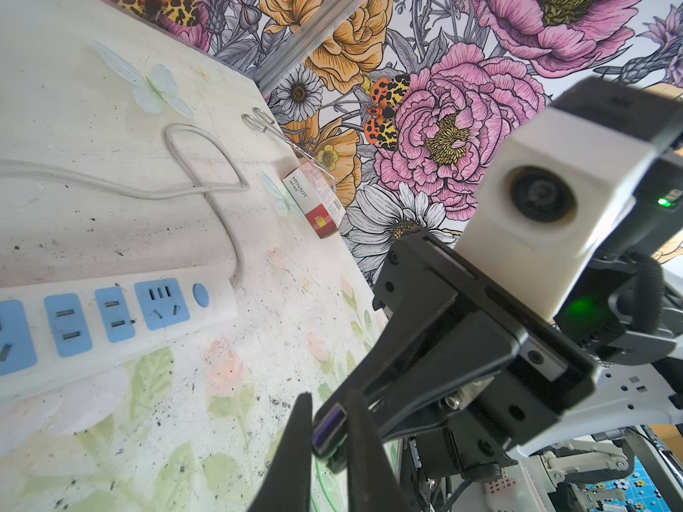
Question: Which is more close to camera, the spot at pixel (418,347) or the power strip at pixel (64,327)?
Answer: The spot at pixel (418,347) is closer.

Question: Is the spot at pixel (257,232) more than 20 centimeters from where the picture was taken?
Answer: Yes.

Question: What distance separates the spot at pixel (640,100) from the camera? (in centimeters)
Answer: The depth is 8.8 centimeters.

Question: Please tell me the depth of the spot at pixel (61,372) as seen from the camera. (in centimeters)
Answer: 15.0 centimeters.

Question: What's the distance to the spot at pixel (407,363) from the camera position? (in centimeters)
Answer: Looks like 12.7 centimeters.

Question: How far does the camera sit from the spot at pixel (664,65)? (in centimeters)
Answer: Its depth is about 52.5 centimeters.

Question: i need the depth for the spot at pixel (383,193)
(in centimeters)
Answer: Estimated at 73.0 centimeters.

